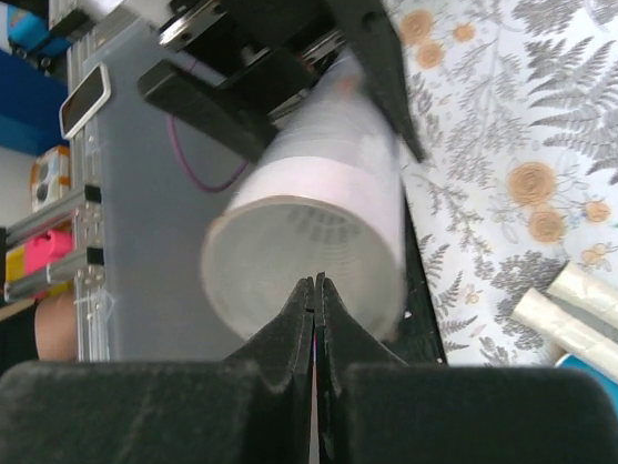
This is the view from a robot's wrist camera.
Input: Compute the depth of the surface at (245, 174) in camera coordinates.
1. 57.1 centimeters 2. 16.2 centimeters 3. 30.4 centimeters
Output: 1
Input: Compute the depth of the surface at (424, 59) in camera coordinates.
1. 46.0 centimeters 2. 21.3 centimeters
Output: 1
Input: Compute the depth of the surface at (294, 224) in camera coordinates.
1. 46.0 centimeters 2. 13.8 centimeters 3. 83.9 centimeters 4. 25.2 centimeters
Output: 2
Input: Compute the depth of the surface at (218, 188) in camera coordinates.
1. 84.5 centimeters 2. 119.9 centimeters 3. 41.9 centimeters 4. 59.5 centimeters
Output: 4
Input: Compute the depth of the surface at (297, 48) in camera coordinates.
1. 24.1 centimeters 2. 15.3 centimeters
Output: 1
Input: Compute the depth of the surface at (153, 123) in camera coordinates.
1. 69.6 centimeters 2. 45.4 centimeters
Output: 1
